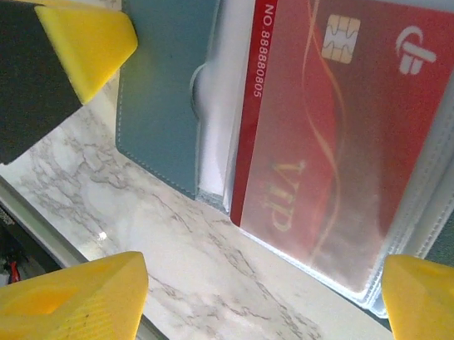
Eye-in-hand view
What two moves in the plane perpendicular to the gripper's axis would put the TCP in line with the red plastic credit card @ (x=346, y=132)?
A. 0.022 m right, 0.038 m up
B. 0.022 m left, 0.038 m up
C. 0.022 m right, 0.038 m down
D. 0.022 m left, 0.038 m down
A
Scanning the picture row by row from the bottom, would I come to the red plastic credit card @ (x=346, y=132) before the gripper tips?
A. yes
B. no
B
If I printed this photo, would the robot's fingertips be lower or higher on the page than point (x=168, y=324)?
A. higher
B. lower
A
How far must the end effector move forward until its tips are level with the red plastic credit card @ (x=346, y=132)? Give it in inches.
0.4 in
